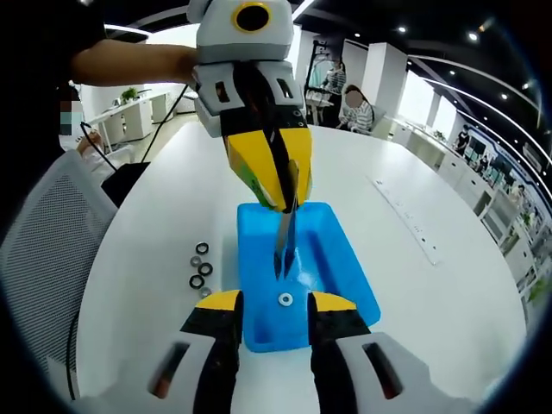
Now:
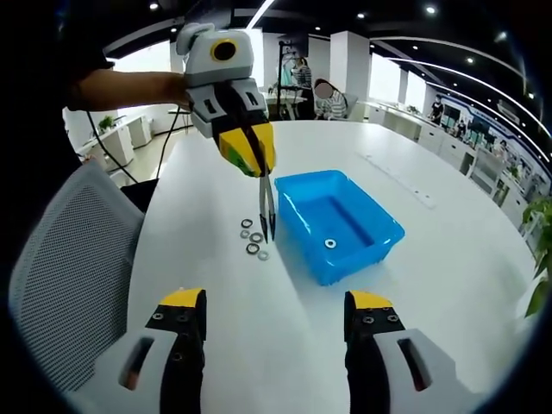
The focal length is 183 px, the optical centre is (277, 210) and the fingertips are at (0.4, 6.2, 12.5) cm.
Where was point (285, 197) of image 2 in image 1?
[241, 226]
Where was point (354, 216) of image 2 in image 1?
[332, 266]
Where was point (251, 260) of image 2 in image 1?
[191, 294]
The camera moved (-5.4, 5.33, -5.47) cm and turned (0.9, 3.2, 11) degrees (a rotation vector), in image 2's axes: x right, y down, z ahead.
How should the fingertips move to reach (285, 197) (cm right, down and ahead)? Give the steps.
In image 1: (241, 226)
Lens distortion: small
Corrected for the turn = (241, 226) rotated by (-0.9, -3.2, -11) degrees = (234, 237)
Disparity in x = 234 - 285 = -51 px
Pixels from centre = 234 - 277 = -43 px
Depth = (focal length * move right - pixels from centre * move ahead) / disparity = (183 * (-5.4) - (-43) * (-5.47)) / (-51) = (-988.2 - 235.21) / (-51) = -1223.41 / (-51) = 24.0 cm
Right of the camera = (x - centre x) * depth / focal length = (285 - 277) * 24.0 / 183 = 1.0 cm
Down from the camera = (y - centre y) * depth / focal length = (197 - 210) * 24.0 / 183 = -1.7 cm
From the fingertips = (right, down, depth) - fingertips = (1.0, -1.7, 24.0) - (0.4, 6.2, 12.5) = (0.6, -7.9, 11.5) cm
If I closed now, would that point be between the fingertips? no
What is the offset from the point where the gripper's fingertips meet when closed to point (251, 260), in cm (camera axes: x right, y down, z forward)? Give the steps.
In image 1: (191, 294)
Lens distortion: too large to triangulate
Depth by eye: about 22.4 cm
Right of the camera = (x - centre x) * depth / focal length = (251 - 277) * 22.4 / 183 = -3.2 cm
Down from the camera = (y - centre y) * depth / focal length = (260 - 210) * 22.4 / 183 = 6.1 cm
From the fingertips = (right, down, depth) - fingertips = (-3.2, 6.1, 22.4) - (0.4, 6.2, 12.5) = (-3.6, -0.1, 9.9) cm
If I closed now, would that point be between the fingertips? no
